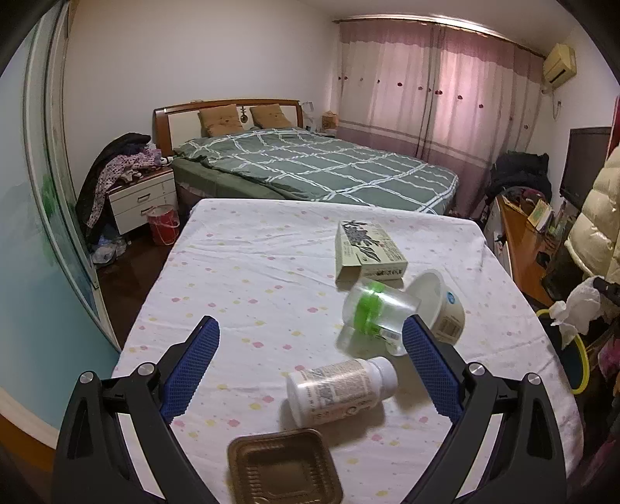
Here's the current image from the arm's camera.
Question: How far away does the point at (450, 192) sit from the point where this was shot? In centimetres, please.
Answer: Approx. 142.5 centimetres

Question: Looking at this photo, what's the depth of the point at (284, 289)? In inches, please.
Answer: Approx. 11.9 inches

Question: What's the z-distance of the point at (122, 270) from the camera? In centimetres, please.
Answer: Approx. 135.8 centimetres

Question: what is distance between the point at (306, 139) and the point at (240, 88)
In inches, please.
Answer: Approx. 38.8 inches

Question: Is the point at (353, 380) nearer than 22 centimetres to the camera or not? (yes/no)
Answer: Yes

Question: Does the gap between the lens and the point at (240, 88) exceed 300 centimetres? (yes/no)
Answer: No

